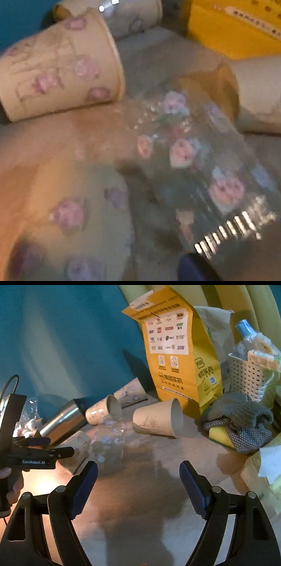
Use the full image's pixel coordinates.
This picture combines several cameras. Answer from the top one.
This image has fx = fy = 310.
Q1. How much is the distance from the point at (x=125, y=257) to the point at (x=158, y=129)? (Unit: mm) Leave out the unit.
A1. 73

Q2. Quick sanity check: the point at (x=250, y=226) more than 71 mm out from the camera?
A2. yes

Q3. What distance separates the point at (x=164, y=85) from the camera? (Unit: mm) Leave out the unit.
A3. 178

